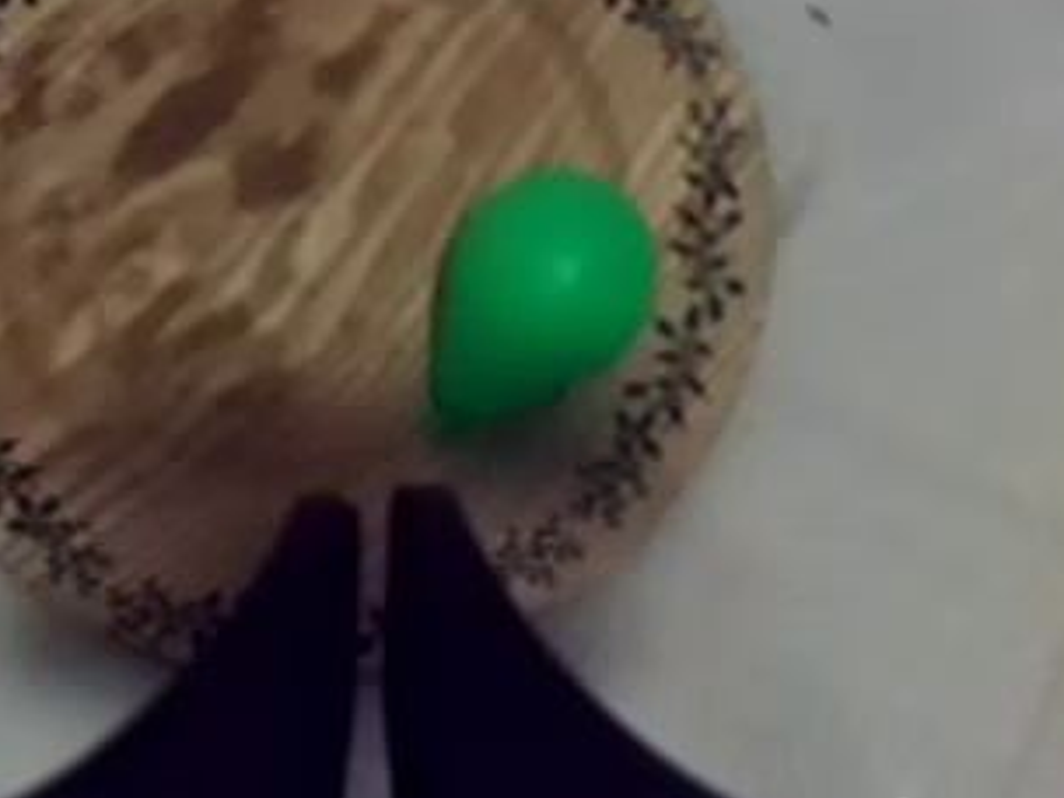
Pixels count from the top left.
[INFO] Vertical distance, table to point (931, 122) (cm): 0.0
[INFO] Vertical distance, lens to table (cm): 42.7
